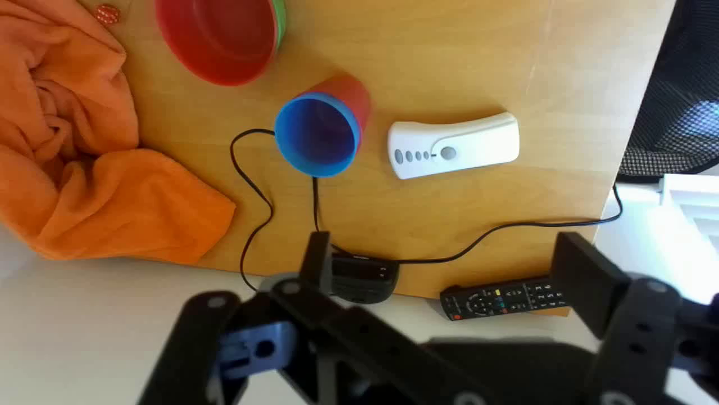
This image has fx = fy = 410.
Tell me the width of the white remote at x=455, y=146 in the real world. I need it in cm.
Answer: 4.7
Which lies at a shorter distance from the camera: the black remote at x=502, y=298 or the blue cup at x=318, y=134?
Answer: blue cup
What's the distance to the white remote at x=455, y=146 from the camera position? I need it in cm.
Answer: 40.8
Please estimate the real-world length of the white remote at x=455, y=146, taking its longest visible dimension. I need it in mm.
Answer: 130
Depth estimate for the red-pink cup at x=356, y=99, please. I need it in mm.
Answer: 390
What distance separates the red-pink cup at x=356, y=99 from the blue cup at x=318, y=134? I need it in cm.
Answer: 6.1
